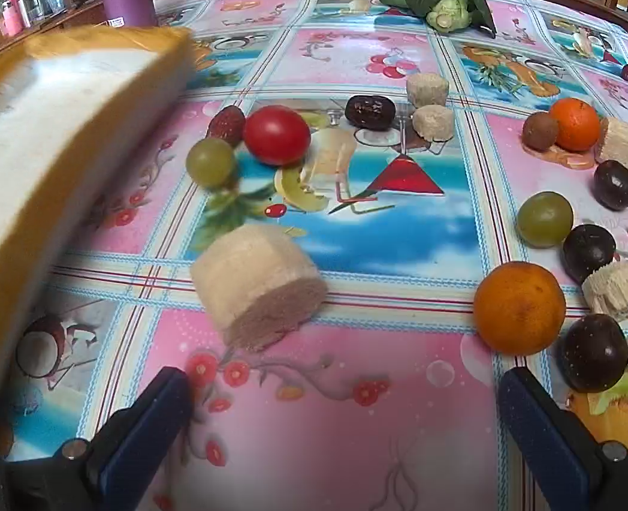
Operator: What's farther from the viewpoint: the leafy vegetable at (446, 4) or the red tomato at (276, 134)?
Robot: the leafy vegetable
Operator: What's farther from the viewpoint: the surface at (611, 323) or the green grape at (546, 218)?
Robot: the green grape at (546, 218)
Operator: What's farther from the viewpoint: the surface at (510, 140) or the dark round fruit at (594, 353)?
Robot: the surface at (510, 140)
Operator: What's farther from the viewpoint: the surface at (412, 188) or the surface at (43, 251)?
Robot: the surface at (412, 188)
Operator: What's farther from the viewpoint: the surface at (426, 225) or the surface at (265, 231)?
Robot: the surface at (426, 225)
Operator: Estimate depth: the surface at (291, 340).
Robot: ~0.122 metres
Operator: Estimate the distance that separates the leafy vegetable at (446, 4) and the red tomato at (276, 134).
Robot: ~0.260 metres
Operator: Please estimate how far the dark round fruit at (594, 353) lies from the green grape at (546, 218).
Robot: ~0.060 metres
